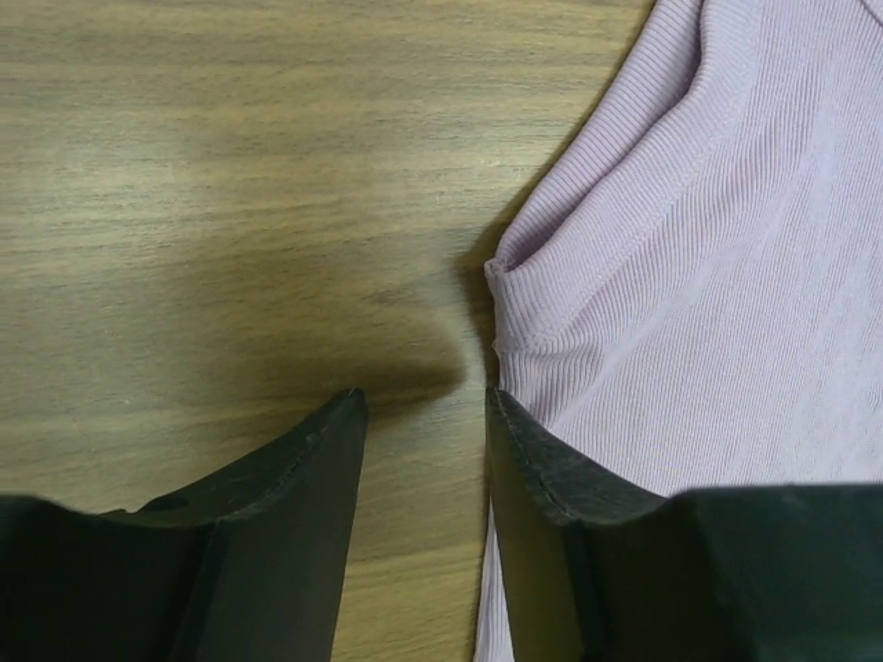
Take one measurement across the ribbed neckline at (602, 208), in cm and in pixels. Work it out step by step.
Real size ≈ 11.6 cm
Edges: (496, 333), (756, 31)
Size in the image = √((756 − 496)² + (333 − 31)²) = 399 px
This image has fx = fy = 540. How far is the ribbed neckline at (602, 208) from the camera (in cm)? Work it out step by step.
Distance from the camera = focal length × real size ÷ size in the image = 540 × 11.6 ÷ 399 = 15.7 cm
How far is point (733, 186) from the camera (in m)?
0.170
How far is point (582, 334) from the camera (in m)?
0.160
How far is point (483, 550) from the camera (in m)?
0.182
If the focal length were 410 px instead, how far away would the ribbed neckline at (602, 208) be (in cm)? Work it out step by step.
Distance from the camera = focal length × real size ÷ size in the image = 410 × 11.6 ÷ 399 = 11.9 cm
